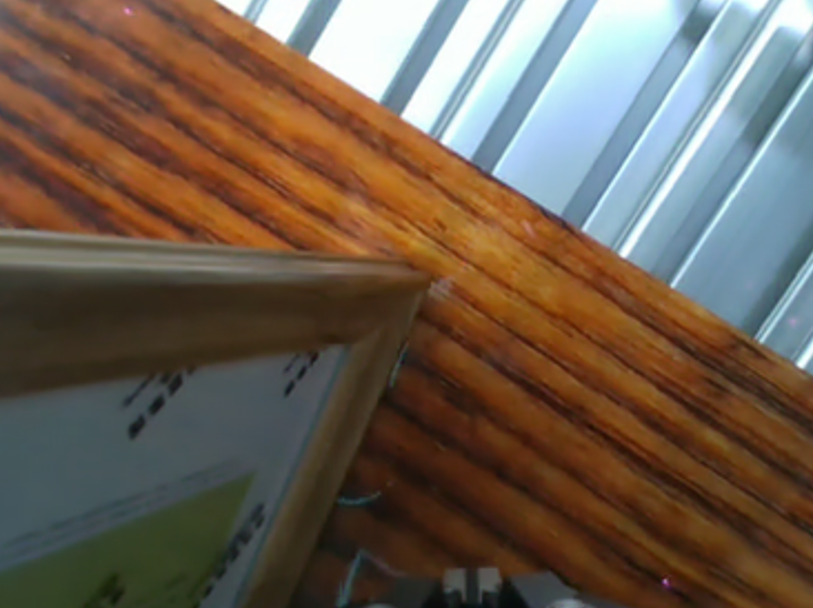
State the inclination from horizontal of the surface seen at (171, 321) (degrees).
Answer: 77°
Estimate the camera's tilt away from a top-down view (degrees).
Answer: 8°
